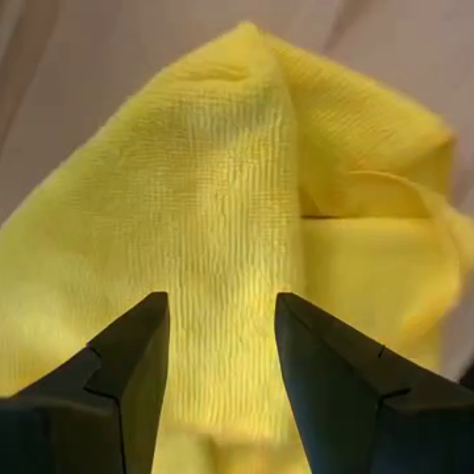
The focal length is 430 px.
How far are the tips of the gripper jaws from the yellow microfiber towel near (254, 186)?
Answer:
49 mm
